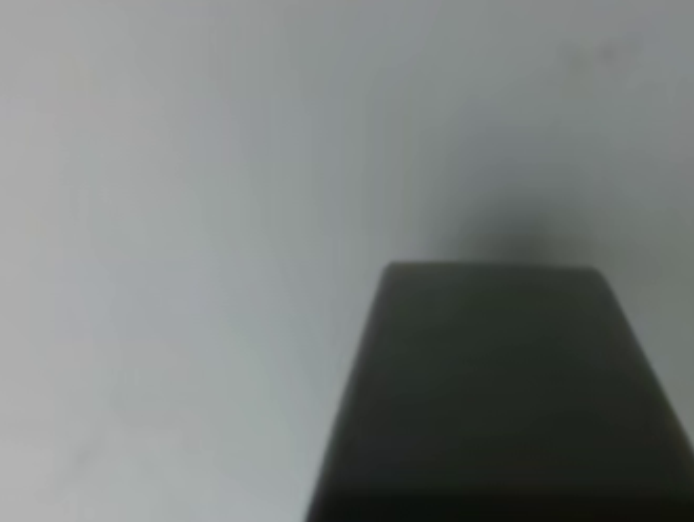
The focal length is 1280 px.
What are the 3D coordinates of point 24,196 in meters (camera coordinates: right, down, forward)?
(-0.051, -0.010, 0.210)

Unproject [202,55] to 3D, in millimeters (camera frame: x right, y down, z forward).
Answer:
(-22, -31, 203)

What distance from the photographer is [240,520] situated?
22.1 cm

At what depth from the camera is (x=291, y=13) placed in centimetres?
20.1

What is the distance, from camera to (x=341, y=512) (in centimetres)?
9.4

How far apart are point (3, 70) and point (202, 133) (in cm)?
3.1

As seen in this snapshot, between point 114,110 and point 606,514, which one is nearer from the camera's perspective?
point 606,514

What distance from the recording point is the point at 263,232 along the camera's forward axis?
0.209 meters

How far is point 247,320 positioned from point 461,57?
5.5 cm

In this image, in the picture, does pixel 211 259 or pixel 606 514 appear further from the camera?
pixel 211 259

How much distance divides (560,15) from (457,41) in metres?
0.016

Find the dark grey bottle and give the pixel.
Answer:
(499, 462)

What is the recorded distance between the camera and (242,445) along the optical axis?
21.8 cm

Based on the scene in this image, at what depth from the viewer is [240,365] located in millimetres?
214

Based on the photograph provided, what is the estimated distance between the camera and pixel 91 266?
0.695 feet

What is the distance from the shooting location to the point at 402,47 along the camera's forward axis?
0.659 ft
